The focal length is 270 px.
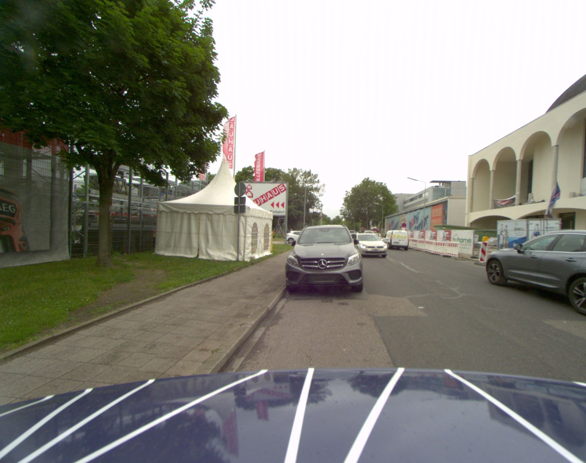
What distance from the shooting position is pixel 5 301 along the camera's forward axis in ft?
16.9

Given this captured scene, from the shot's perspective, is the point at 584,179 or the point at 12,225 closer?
the point at 12,225

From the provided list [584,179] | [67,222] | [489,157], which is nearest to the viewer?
[67,222]

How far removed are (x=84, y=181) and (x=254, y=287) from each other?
784 centimetres

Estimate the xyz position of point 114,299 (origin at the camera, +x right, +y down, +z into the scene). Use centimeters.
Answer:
(-371, 143, 586)

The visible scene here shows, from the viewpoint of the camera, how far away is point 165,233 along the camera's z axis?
11825 millimetres

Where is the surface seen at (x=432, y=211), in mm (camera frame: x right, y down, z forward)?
(24652, -3470, 45007)

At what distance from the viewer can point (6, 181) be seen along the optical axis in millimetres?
7614

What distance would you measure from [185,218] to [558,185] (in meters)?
26.6

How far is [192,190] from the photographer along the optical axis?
1666cm

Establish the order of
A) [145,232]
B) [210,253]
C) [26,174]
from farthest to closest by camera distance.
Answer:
[145,232]
[210,253]
[26,174]

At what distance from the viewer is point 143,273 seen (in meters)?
8.70

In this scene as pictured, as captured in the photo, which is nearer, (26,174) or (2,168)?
(2,168)

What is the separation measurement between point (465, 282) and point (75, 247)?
13.0 meters

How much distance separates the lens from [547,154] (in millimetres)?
22261

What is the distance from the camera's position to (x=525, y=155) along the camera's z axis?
28.6 metres

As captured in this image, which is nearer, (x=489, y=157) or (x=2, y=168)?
(x=2, y=168)

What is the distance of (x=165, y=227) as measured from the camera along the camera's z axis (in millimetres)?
11843

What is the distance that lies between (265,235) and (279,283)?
7.34 m

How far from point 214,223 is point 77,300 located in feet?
20.9

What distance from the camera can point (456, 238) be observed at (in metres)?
20.3

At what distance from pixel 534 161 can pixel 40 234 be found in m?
36.3

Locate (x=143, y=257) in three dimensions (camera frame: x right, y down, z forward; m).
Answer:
(-6.21, 1.12, 11.64)
